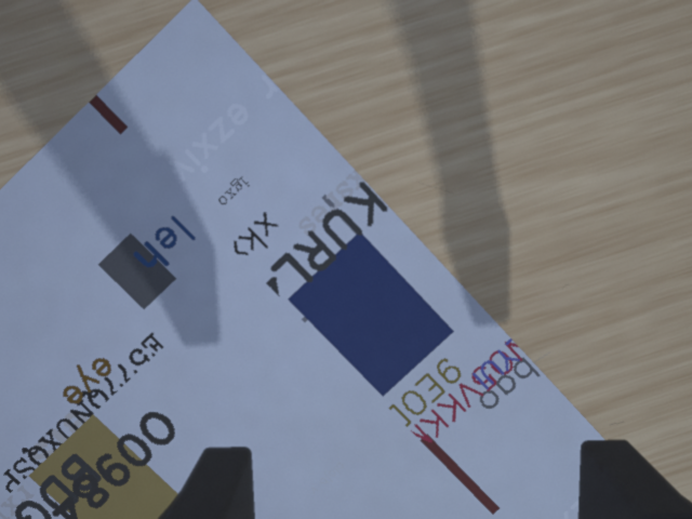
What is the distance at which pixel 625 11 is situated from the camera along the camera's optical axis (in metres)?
0.15

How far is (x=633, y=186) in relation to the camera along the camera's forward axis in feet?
0.52

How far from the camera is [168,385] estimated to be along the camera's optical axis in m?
0.16

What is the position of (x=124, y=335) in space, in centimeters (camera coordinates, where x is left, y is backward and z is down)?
(5.9, -15.9, 2.0)

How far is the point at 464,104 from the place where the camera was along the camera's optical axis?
15.3 centimetres

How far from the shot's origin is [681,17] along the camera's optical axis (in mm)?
152

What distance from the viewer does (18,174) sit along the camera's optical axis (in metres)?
0.15

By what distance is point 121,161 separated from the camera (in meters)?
0.15

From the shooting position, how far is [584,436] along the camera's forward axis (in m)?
0.17

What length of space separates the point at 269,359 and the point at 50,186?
0.07 m

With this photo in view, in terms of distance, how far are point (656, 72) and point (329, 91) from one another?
0.09 meters

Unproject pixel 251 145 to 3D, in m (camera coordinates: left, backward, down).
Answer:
(0.025, -0.153, -0.030)

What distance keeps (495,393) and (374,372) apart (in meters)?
0.03

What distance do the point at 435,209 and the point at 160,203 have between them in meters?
0.07

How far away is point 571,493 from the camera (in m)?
0.17

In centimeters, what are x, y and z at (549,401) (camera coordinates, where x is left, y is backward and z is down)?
(-5.7, -16.4, 4.0)

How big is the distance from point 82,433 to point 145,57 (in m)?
0.10
